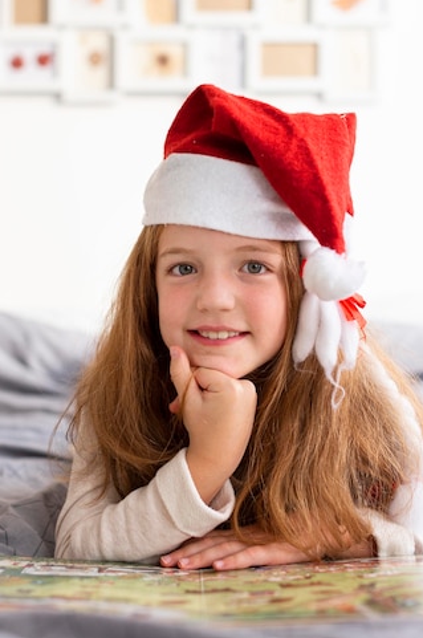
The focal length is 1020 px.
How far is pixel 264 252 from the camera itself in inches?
39.9

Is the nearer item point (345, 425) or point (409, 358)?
point (345, 425)

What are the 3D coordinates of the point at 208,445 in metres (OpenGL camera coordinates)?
(0.00, -0.12, -0.97)

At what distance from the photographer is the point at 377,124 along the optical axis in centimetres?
287

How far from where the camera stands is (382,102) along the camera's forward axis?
9.40 feet

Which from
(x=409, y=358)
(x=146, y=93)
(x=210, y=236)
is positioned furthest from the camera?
(x=146, y=93)

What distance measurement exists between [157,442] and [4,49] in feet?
6.38

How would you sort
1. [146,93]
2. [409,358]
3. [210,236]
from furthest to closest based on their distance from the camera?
[146,93] → [409,358] → [210,236]

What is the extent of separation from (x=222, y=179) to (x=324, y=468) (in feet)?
1.03

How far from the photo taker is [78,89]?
9.20ft

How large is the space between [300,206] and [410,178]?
2006 millimetres

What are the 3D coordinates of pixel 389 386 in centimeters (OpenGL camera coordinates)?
(19, -7, -110)

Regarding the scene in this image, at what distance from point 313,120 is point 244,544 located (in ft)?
1.38

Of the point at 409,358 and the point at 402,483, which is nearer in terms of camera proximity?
the point at 402,483

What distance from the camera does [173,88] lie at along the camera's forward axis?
2803 mm

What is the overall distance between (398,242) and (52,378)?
1286mm

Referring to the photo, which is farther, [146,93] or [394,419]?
[146,93]

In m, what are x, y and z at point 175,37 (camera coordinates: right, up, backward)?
(-0.10, 0.78, -2.80)

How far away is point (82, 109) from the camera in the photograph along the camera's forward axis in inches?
111

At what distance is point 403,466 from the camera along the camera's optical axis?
108 cm

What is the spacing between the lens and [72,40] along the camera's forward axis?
2796 mm

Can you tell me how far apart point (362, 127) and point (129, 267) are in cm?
182

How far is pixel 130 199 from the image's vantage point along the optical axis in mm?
2837
